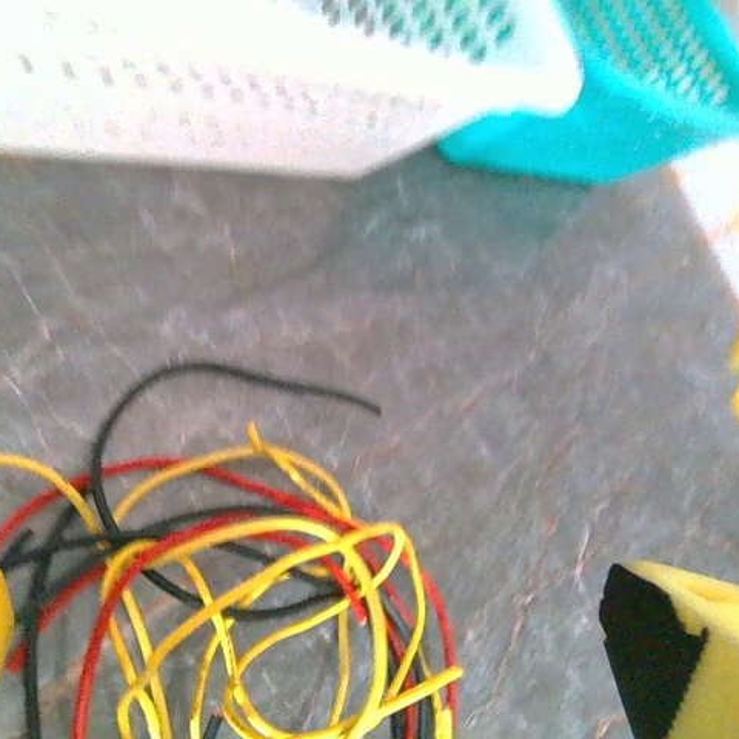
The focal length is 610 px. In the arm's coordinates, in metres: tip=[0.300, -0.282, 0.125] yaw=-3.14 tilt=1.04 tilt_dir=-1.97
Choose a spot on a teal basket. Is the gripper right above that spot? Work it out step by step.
Teal basket: at (642, 94)
Where the gripper would land: (118, 628)
Offset right in the picture ≈ 0.186 m
Offset up in the picture ≈ 0.228 m
Picture right, in the arm's axes = (cos(yaw), sin(yaw)) = (cos(-3.14), sin(-3.14)) = (-1.000, -0.002)
Picture up, in the arm's axes = (-sin(yaw), cos(yaw)) = (0.002, -1.000)
Move = offset right × picture right + offset up × picture up = 0.186 × (-1.000, -0.002) + 0.228 × (0.002, -1.000) = (-0.186, -0.228) m
Target = tip + move = (0.300, -0.282) + (-0.186, -0.228) = (0.114, -0.510) m
Length of the move = √((-0.186)² + (-0.228)²) = 0.294 m
Lined up (within 0.02 m)? 0.294 ≥ 0.02, so no
